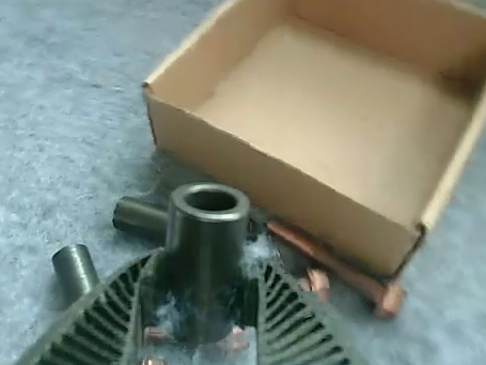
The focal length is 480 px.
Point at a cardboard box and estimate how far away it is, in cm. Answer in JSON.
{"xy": [333, 93], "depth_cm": 30.5}
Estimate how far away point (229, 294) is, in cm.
11.2
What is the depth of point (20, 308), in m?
0.230
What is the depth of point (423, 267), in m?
0.241
